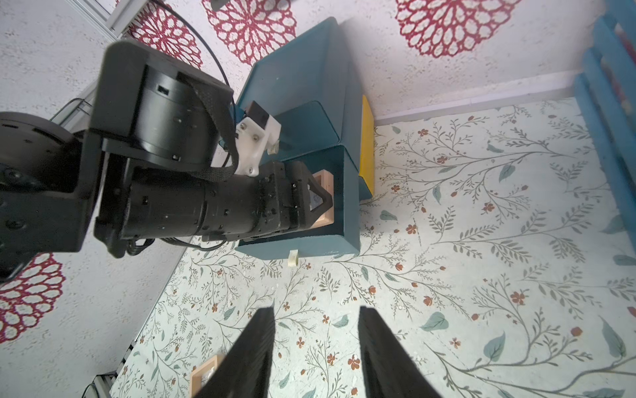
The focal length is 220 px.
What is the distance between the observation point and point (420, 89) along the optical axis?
0.465m

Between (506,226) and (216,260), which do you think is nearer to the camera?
(506,226)

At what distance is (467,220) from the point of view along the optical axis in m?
0.327

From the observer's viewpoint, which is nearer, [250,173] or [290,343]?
[250,173]

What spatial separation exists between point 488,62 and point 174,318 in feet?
2.724

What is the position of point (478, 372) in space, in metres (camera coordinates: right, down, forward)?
(0.182, 0.185, 0.248)

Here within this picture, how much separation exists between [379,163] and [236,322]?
41.7cm

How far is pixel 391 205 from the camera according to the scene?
1.315ft

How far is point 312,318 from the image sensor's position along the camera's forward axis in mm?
372

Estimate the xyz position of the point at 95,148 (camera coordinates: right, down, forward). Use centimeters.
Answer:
(-13.1, -2.6, 13.2)

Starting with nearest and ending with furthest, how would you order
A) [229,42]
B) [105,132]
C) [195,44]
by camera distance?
[105,132] → [229,42] → [195,44]

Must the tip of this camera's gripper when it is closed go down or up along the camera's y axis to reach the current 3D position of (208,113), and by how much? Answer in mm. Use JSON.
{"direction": "up", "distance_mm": 103}

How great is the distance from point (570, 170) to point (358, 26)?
1.258ft

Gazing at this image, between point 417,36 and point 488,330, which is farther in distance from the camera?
point 417,36

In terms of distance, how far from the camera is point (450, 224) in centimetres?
33.7

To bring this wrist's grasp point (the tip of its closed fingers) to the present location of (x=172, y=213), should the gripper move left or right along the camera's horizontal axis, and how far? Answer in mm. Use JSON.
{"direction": "left", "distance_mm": 108}

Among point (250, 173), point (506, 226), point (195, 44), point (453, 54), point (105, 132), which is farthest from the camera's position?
point (195, 44)

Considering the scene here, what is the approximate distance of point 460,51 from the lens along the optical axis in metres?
0.388

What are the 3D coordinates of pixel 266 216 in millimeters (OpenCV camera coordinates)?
(-49, 20, 223)

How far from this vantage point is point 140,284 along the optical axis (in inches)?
26.00

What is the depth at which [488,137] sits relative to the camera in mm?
371

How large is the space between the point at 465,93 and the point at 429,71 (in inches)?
3.35

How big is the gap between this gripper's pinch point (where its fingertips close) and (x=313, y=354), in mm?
307

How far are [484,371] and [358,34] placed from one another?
508mm

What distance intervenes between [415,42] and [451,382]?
479 millimetres

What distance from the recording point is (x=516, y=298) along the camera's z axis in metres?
0.262

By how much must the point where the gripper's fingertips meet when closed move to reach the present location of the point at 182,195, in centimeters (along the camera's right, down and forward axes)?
(-10.4, -5.1, 7.8)
